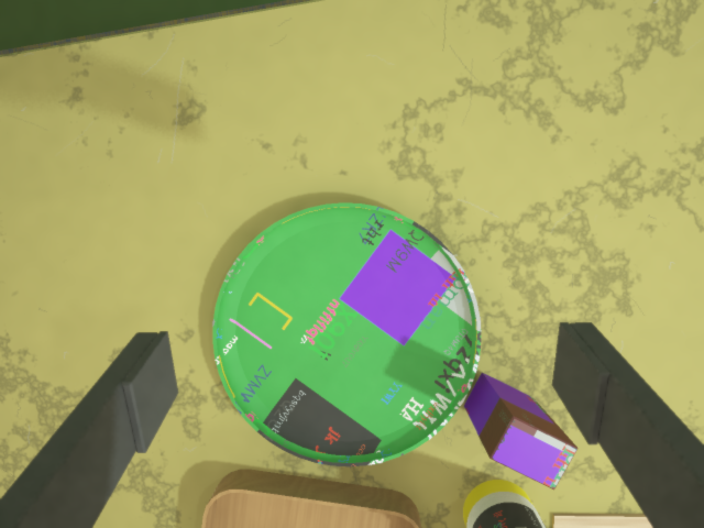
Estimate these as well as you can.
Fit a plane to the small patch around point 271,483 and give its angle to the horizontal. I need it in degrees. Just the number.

90

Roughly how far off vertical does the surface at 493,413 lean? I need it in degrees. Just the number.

0

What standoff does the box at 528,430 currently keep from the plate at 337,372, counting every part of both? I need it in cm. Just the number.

0.6

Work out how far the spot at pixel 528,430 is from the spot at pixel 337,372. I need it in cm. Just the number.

12.2

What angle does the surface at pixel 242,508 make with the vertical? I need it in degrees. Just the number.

90

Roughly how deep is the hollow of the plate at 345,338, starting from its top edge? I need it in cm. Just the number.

1.1

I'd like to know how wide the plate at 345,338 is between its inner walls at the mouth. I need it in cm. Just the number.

16.0

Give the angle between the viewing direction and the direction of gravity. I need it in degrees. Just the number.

6

